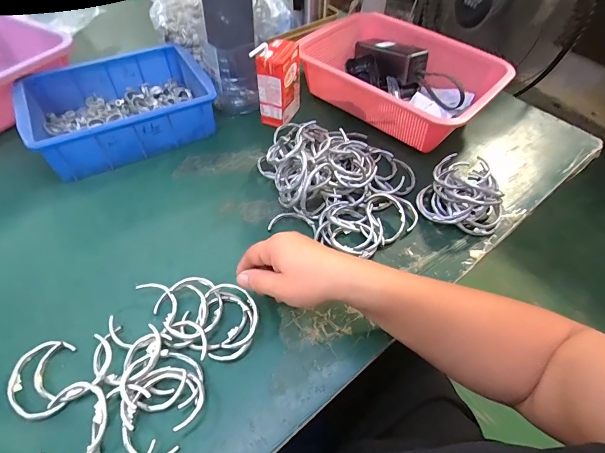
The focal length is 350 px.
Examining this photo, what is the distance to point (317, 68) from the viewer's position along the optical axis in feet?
1.77

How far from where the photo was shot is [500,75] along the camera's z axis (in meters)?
0.52

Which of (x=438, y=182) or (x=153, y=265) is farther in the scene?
(x=438, y=182)

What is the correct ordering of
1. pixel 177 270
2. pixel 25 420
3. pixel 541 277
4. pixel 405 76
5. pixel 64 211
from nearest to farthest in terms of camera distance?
pixel 25 420 < pixel 177 270 < pixel 64 211 < pixel 405 76 < pixel 541 277

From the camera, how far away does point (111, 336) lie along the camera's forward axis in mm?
337

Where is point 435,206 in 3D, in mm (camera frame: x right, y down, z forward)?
(172, -26, 452)

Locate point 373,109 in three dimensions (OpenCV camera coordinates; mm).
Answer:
(105, -173, 515)

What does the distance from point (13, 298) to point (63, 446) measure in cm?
16.7

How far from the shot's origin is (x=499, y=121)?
23.69 inches

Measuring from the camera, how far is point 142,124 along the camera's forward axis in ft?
1.53

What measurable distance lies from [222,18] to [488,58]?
40.7 cm

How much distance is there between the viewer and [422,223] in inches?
17.46

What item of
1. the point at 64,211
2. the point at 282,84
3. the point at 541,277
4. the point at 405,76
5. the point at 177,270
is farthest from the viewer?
the point at 541,277

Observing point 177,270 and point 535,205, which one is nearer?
point 177,270

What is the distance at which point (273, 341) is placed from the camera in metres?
0.35

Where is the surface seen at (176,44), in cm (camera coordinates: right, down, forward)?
(-20.5, -29.7, 56.8)

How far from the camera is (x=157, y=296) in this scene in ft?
1.21

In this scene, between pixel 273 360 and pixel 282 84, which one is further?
pixel 282 84

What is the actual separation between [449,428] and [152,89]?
0.65 metres

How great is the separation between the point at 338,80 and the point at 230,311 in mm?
372

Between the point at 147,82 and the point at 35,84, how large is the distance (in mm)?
152

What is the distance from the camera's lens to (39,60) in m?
0.52

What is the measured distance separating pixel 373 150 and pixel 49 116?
48.8 cm
